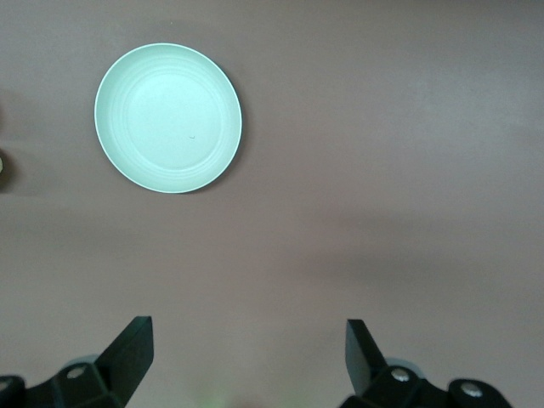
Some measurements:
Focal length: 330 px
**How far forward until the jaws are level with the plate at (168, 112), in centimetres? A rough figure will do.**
~39 centimetres

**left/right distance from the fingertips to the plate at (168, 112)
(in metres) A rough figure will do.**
left: 0.15 metres

